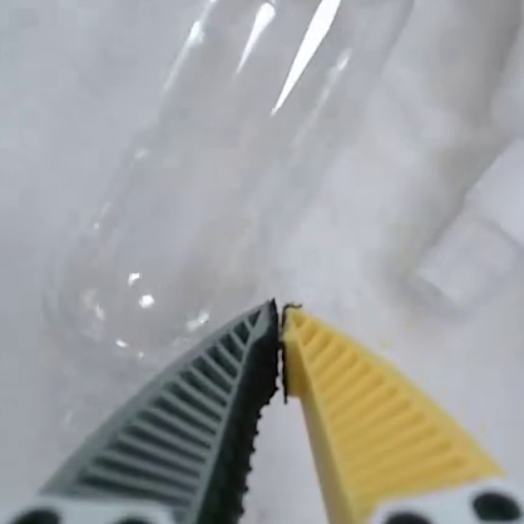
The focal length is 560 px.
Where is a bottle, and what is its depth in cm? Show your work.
Position in the image: (292, 34)
Edge pixels: (155, 122), (304, 204)
Apparent size = √((304 − 155)² + (204 − 122)²) = 170 px
True size ≈ 4.3 cm
Depth = focal length × true size ÷ apparent size = 560 × 4.3 ÷ 170 = 14.2 cm
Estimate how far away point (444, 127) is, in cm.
14.5
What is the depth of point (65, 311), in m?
0.148
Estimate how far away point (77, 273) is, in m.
0.147
